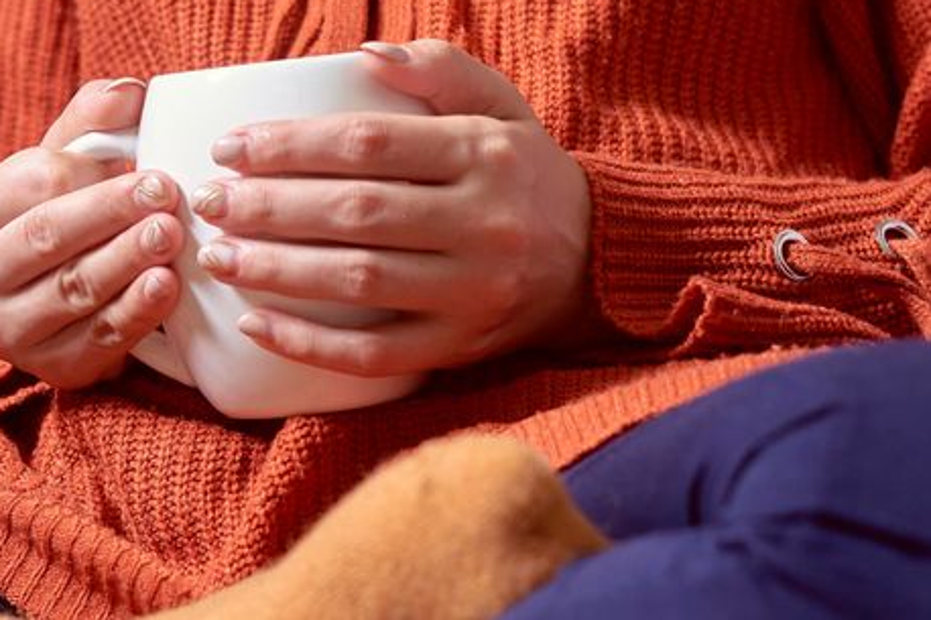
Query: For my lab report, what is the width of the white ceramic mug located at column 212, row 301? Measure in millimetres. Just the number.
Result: 125
